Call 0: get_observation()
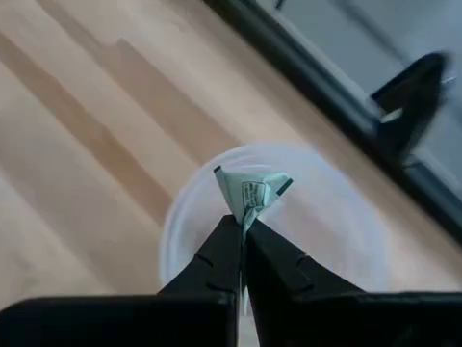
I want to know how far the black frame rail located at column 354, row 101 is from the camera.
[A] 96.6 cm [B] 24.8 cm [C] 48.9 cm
[B]

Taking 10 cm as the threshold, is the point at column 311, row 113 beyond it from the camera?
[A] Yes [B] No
[A]

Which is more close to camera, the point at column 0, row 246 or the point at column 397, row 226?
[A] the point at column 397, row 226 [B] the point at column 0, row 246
[B]

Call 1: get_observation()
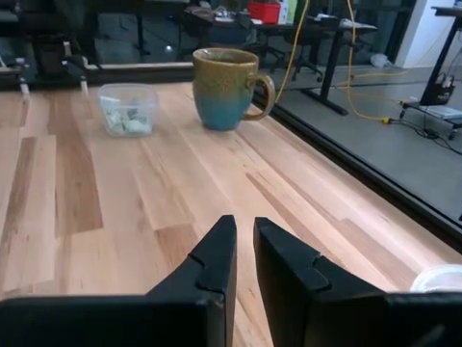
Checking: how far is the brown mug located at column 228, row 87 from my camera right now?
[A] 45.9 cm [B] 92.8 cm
[A]

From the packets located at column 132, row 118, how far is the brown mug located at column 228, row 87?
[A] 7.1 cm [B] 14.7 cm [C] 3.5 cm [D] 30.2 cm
[B]

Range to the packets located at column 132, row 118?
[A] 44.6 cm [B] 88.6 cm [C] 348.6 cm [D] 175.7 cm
[A]

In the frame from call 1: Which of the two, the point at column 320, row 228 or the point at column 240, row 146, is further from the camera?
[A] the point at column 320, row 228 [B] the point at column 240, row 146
[B]

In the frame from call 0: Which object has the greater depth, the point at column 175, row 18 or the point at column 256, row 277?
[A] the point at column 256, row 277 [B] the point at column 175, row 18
[B]

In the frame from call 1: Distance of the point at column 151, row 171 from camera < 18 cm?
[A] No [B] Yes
[A]

